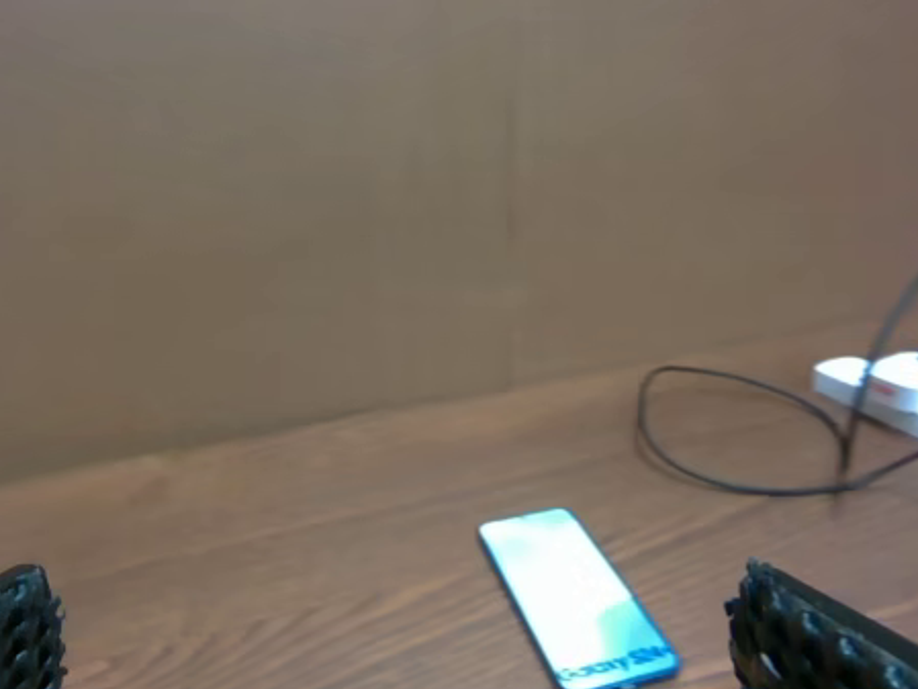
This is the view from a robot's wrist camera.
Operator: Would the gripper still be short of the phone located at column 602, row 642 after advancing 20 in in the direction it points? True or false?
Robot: false
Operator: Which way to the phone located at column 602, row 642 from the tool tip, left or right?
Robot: right
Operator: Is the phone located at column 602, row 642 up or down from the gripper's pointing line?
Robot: down
